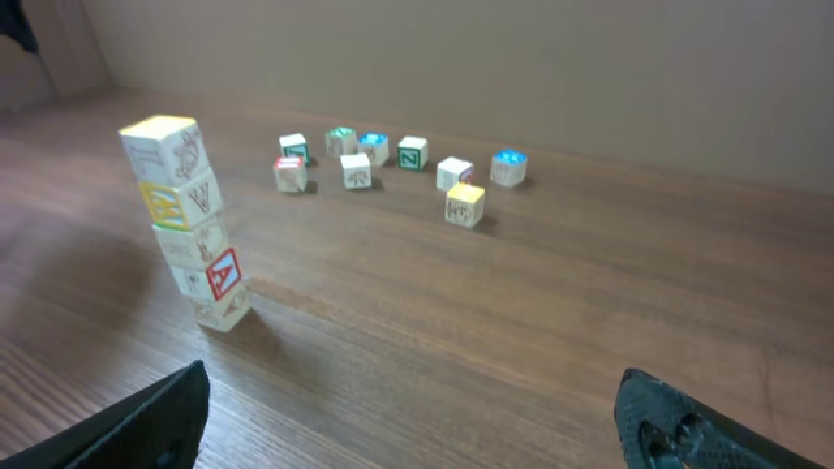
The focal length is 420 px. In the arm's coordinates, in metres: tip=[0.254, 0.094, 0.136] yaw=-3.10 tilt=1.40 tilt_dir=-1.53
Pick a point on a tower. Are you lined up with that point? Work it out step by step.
Tower: pixel (189, 223)
Spot straight below the gripper: below the picture
Gap right in the picture ≈ -0.137 m
Gap up in the picture ≈ 0.154 m
Picture right, in the arm's axes = (cos(yaw), sin(yaw)) = (cos(-3.10), sin(-3.10)) = (-0.999, -0.042)
Picture up, in the arm's axes = (-sin(yaw), cos(yaw)) = (0.042, -0.999)
Move = gap right × picture right + gap up × picture up = -0.137 × (-0.999, -0.042) + 0.154 × (0.042, -0.999) = (0.143, -0.148) m
Goal = tip + move = (0.254, 0.094) + (0.143, -0.148) = (0.397, -0.054) m
Distance to move = √(0.143² + (-0.148)²) = 0.206 m
Lined up (within 0.02 m)? 0.206 ≥ 0.02, so no
